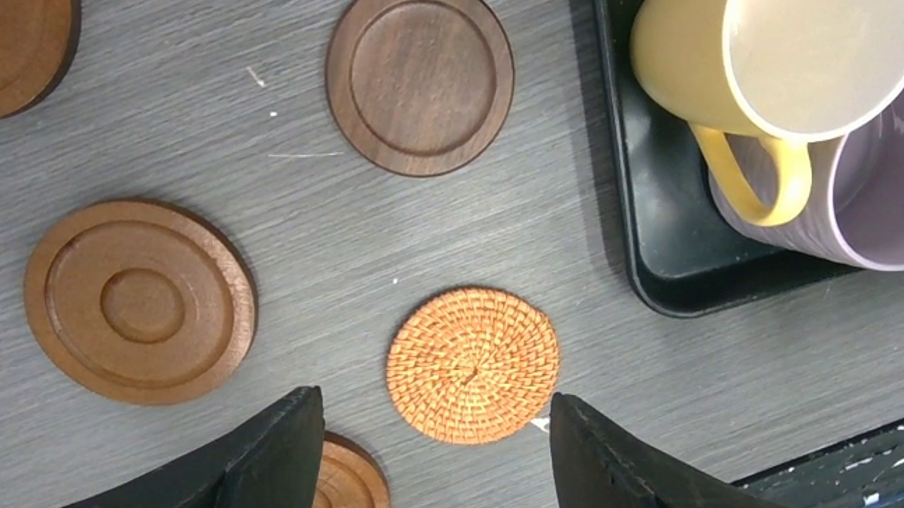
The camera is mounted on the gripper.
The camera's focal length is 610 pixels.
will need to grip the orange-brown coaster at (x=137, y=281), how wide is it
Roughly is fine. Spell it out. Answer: eleven centimetres
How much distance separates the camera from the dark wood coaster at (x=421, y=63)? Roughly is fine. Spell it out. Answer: twenty-eight centimetres
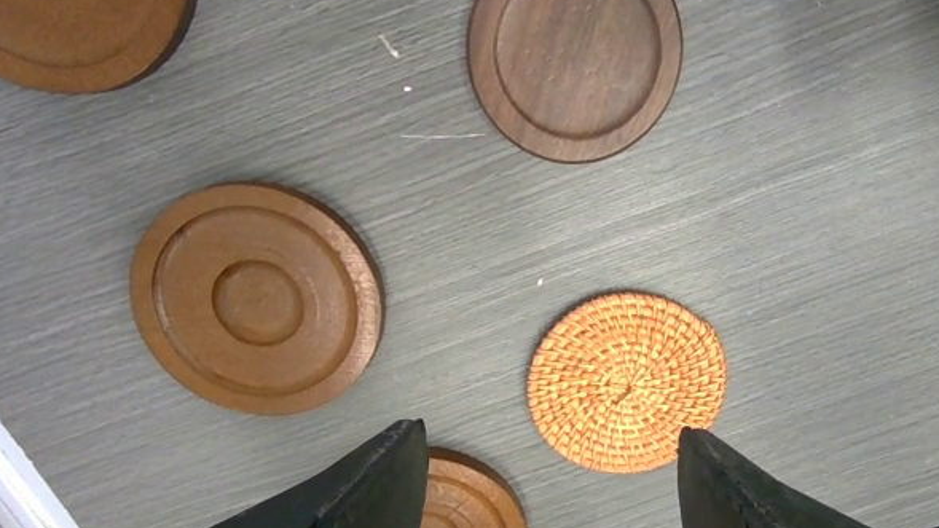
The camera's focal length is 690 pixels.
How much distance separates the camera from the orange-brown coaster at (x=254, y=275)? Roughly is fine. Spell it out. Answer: thirty-one centimetres
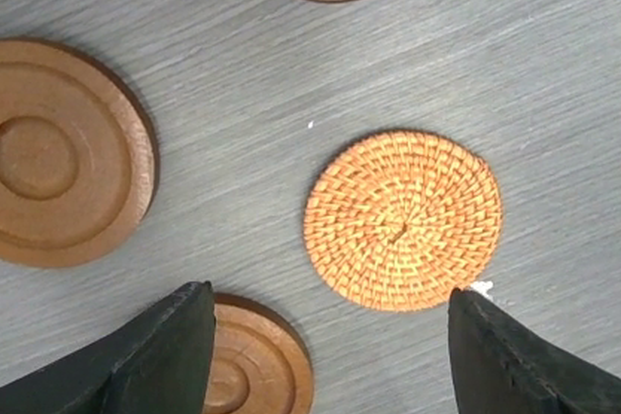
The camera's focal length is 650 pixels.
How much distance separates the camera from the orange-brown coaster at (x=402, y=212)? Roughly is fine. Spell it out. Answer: thirty-two centimetres
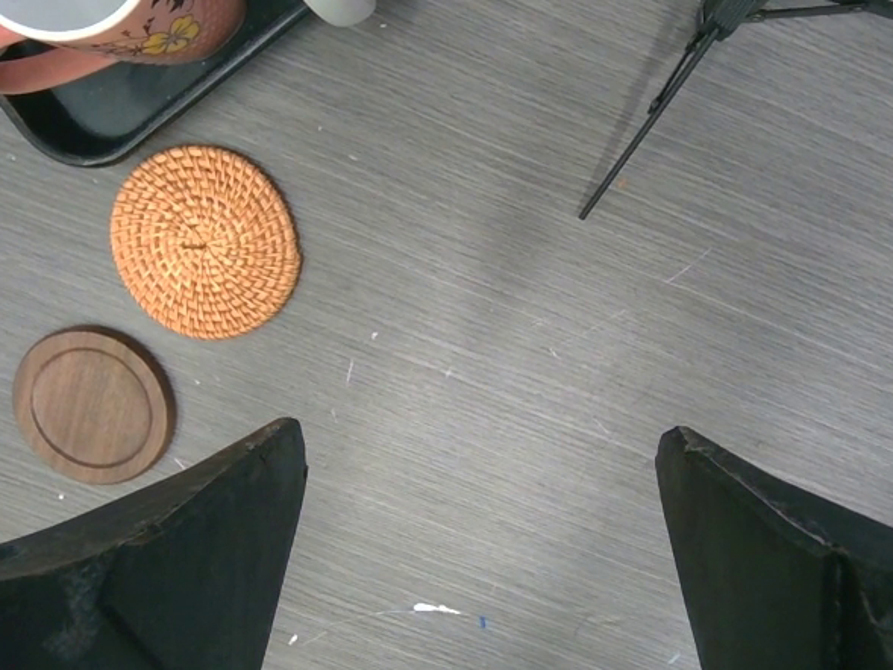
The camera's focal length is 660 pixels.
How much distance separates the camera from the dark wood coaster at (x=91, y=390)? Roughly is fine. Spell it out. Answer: thirty-six centimetres
